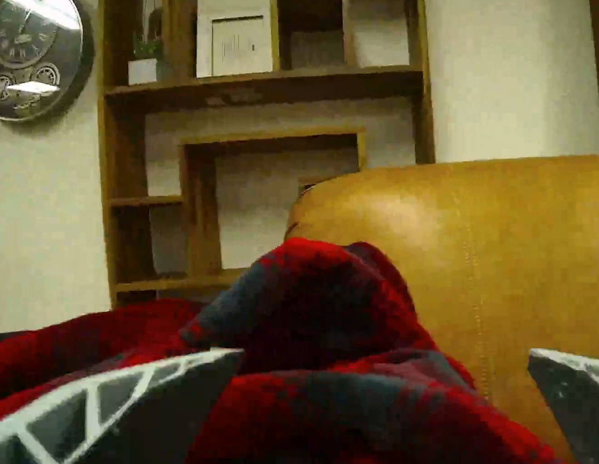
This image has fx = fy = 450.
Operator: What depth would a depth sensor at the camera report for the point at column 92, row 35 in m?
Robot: 1.80 metres
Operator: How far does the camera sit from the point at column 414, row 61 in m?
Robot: 1.53 metres
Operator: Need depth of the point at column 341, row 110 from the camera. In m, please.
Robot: 1.67 metres
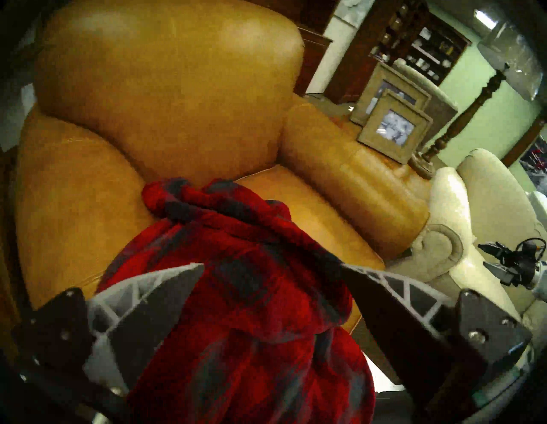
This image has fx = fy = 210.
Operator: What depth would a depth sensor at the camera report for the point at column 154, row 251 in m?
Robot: 0.24 metres
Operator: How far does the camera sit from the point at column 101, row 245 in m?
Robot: 0.25 metres
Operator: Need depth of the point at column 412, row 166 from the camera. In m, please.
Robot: 1.01 metres
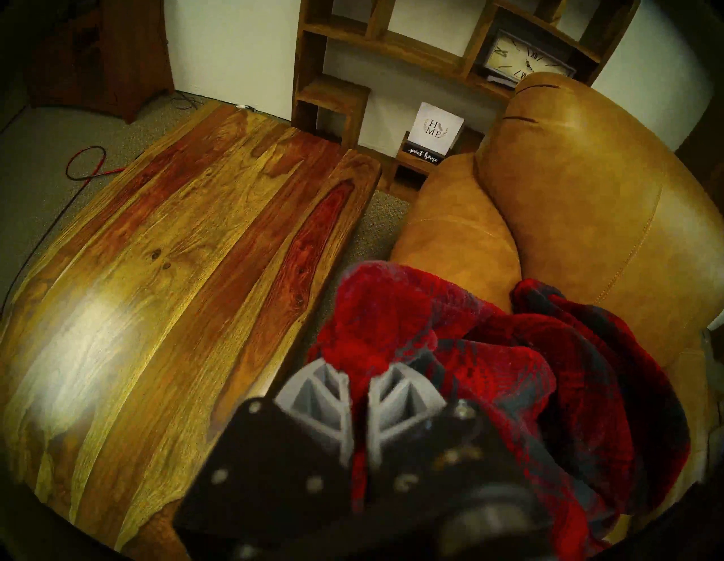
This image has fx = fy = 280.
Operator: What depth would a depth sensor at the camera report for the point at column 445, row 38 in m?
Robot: 1.04 metres
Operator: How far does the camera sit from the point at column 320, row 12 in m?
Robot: 0.96 metres
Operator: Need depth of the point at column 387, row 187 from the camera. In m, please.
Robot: 1.57 metres
